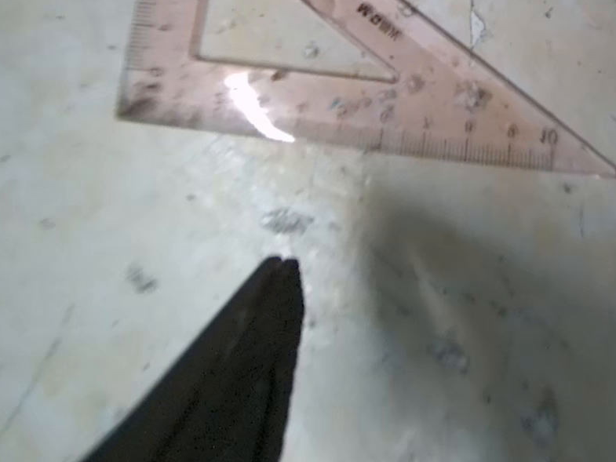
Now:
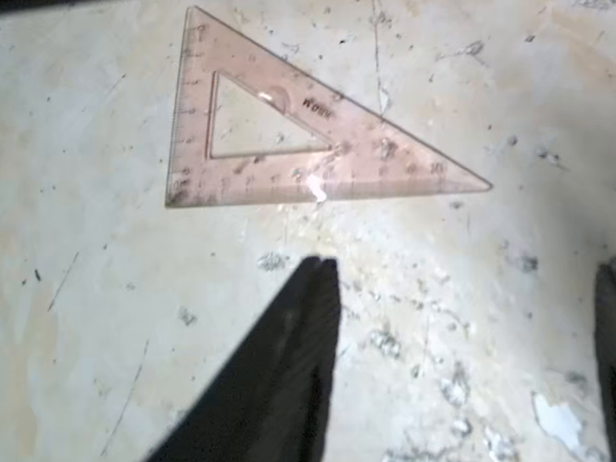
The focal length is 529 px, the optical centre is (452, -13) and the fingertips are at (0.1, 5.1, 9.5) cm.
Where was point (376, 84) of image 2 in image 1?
[467, 3]
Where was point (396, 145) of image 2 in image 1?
[490, 94]
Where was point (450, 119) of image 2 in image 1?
[570, 73]
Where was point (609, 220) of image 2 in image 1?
out of view
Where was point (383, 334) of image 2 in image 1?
[445, 342]
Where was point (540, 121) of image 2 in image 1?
out of view
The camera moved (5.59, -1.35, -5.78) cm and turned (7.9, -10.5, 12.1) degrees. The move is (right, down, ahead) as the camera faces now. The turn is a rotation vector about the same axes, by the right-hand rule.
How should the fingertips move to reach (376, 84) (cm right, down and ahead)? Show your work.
Match in image 1: (467, 3)
Lens distortion: small
Without the rotation = (467, 3) rotated by (-7.9, 10.5, -12.1) degrees = (577, 64)
Shift in x = 577 − 376 = 201 px
Pixels from centre = 577 − 452 = 125 px
Depth = (focal length × move right − pixels from centre × move ahead) ÷ shift = (529 × 5.59 − 125 × (-5.78)) ÷ 201 = (2957.11 − (-722.5)) ÷ 201 = 3679.61 ÷ 201 = 18.3 cm
Right of the camera ≈ -2.7 cm
Down from the camera ≈ 3.1 cm
Offset = (right, down, depth) − fingertips = (-2.7, 3.1, 18.3) − (0.1, 5.1, 9.5) = (-2.8, -2.0, 8.8) cm
If I closed now, would that point be between the fingertips? no
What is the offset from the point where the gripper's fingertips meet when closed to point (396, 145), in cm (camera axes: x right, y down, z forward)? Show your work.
Match in image 1: (490, 94)
Lens distortion: small
Without the rotation = (490, 94) rotated by (-7.9, 10.5, -12.1) degrees = (624, 156)
Shift in x = 624 − 396 = 228 px
Pixels from centre = 624 − 452 = 172 px
Depth = (focal length × move right − pixels from centre × move ahead) ÷ shift = (529 × 5.59 − 172 × (-5.78)) ÷ 228 = (2957.11 − (-994.16)) ÷ 228 = 3951.27 ÷ 228 = 17.3 cm
Right of the camera ≈ -1.8 cm
Down from the camera ≈ 4.8 cm
Offset = (right, down, depth) − fingertips = (-1.8, 4.8, 17.3) − (0.1, 5.1, 9.5) = (-1.9, -0.3, 7.8) cm
If I closed now, would that point be between the fingertips? no
